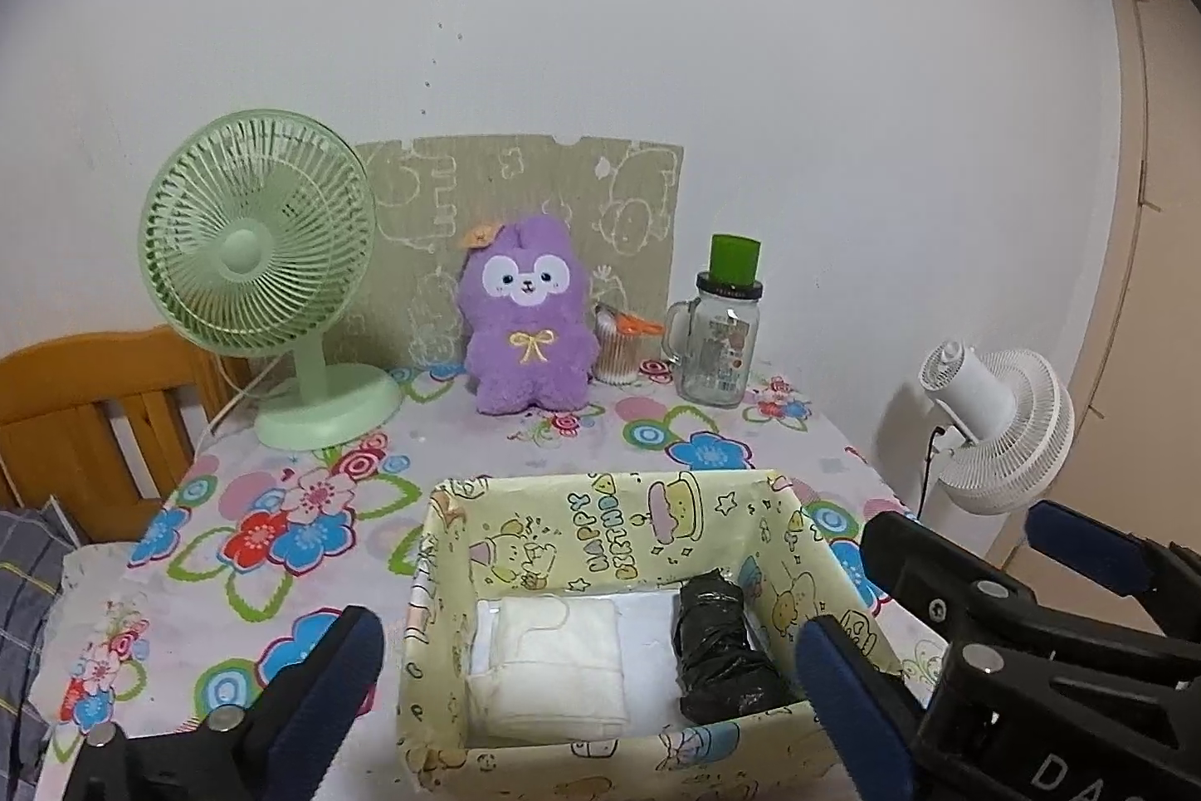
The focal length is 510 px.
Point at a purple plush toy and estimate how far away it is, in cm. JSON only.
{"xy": [532, 349], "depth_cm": 49.2}
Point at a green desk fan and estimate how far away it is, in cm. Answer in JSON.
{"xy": [256, 237], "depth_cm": 29.4}
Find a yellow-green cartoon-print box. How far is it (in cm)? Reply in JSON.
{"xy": [615, 529], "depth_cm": 28.2}
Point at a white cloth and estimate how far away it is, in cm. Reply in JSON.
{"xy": [550, 683], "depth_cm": 23.0}
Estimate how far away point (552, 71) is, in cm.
44.1
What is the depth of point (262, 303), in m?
0.329
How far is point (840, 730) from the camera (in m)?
0.081
